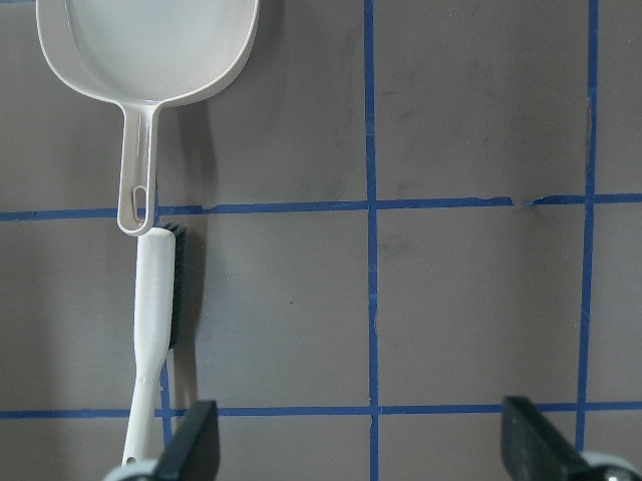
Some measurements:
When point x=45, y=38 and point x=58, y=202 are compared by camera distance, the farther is point x=58, y=202.
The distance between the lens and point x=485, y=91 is 49.7 cm.
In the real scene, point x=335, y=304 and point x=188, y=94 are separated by 27.4 cm, point to point.
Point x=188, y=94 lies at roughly 47.1 cm from the camera.
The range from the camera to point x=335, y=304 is 52.8 cm.
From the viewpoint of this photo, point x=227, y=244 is 52.4 cm away.
